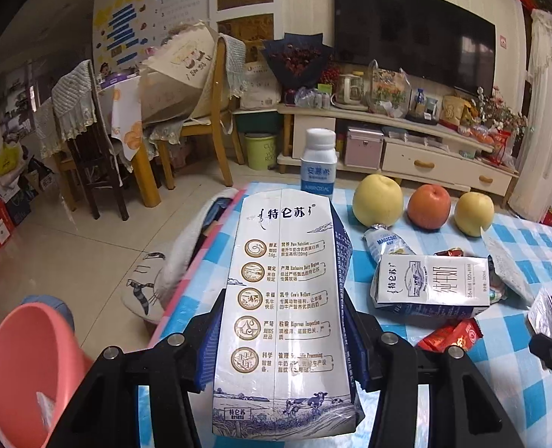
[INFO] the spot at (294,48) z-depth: 44.8 in
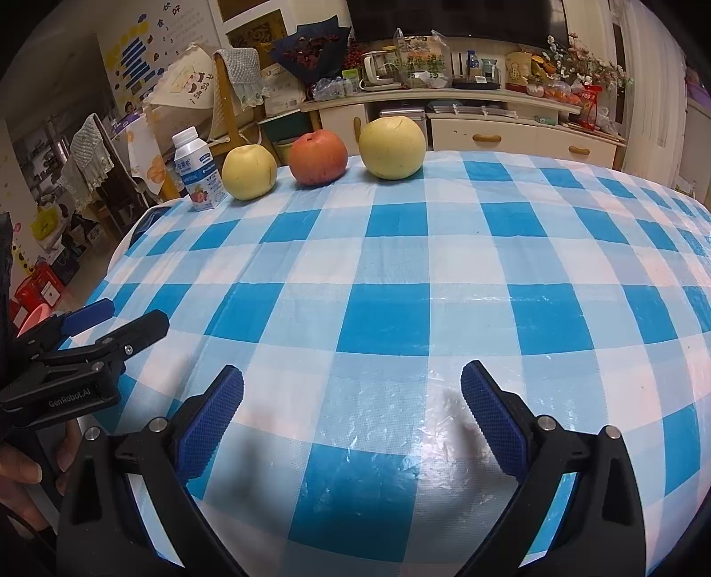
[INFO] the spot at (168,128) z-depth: 39.2 in
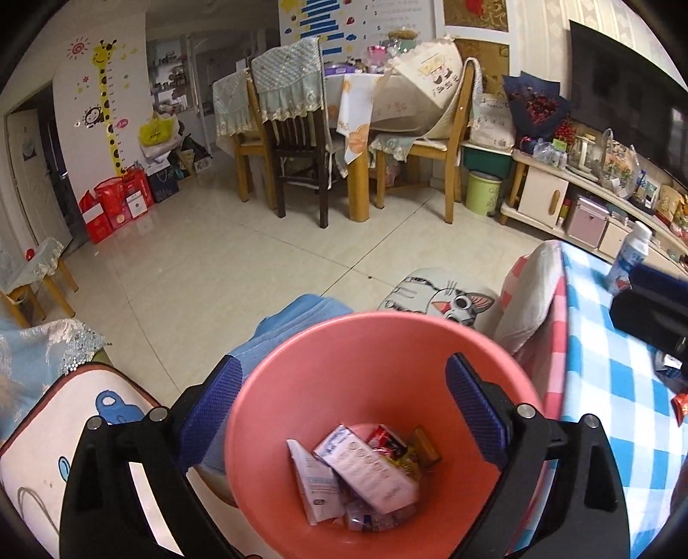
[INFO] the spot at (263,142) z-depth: 48.4 in
